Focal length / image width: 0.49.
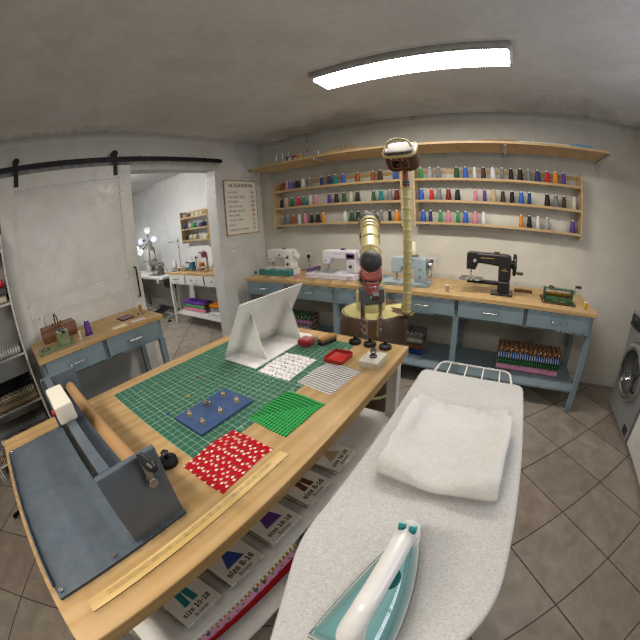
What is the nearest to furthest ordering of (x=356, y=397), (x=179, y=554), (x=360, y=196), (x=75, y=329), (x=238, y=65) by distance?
(x=179, y=554) < (x=356, y=397) < (x=238, y=65) < (x=75, y=329) < (x=360, y=196)

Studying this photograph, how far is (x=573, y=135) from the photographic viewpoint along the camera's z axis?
170.0cm

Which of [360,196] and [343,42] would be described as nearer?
[343,42]

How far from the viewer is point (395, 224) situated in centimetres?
288.9

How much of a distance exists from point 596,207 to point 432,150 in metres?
1.554

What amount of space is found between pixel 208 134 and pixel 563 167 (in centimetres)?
333.7

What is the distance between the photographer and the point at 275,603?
821mm

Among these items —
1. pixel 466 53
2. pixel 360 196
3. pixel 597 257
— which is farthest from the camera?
pixel 360 196

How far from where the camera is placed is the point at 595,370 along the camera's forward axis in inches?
84.11

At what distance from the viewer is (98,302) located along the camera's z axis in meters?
2.134

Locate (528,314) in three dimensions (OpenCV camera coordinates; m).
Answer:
(1.501, -0.040, 1.915)

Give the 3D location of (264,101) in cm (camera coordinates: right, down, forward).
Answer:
(-43.3, -170.4, 200.9)

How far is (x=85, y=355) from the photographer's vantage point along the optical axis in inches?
64.68

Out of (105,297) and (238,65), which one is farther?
(105,297)

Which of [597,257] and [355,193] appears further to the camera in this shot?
[355,193]

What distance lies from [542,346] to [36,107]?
4085 millimetres

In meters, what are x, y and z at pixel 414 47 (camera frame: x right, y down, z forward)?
(0.515, -1.486, 1.198)

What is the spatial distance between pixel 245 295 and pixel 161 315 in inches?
63.54

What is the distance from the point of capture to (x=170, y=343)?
3848mm

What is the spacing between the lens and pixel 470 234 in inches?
99.48

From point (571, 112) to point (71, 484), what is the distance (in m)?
3.594

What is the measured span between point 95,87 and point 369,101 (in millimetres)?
2021

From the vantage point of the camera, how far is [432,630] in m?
0.277
